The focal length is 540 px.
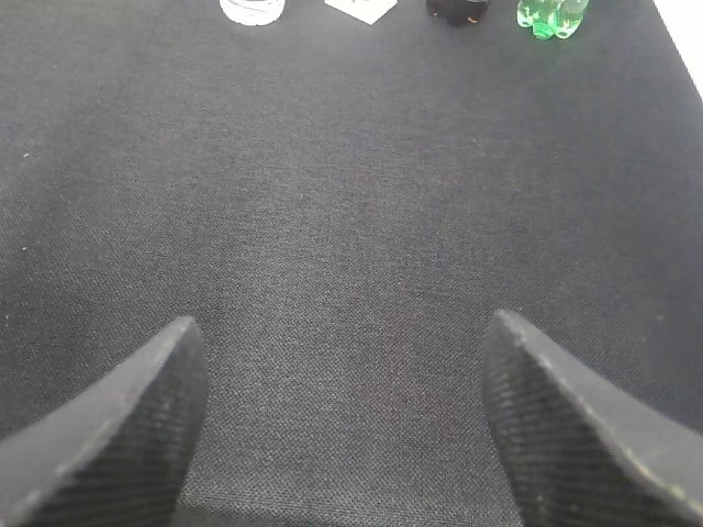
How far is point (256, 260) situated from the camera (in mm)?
325

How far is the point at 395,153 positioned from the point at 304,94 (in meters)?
0.089

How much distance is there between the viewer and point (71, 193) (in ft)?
1.113

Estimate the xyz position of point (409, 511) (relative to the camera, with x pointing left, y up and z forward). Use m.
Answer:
(-0.026, -0.125, 0.253)

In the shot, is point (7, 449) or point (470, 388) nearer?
point (7, 449)

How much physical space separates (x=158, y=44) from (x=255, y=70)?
0.082 meters

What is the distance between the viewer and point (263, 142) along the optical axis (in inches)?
15.18

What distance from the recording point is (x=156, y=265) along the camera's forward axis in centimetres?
31.6

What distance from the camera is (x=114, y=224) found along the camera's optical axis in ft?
1.080

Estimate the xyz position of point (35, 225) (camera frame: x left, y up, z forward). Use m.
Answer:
(0.188, 0.010, 0.321)

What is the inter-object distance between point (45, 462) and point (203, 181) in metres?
0.305

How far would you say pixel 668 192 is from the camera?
1.296 feet

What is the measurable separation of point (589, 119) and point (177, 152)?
1.050 feet

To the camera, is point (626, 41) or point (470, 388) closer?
point (470, 388)

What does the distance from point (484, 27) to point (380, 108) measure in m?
0.159

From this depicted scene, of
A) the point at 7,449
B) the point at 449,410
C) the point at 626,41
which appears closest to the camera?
the point at 7,449

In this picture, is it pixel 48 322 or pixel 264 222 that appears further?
pixel 264 222

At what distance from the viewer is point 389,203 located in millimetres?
364

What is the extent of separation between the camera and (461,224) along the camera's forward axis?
0.360 m

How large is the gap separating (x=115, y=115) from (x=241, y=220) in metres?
0.130

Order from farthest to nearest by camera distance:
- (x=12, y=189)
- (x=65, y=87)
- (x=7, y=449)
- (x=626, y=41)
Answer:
(x=626, y=41), (x=65, y=87), (x=12, y=189), (x=7, y=449)

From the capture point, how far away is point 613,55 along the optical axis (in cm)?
49.4

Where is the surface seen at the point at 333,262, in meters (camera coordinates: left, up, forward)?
(0.013, -0.012, 0.331)
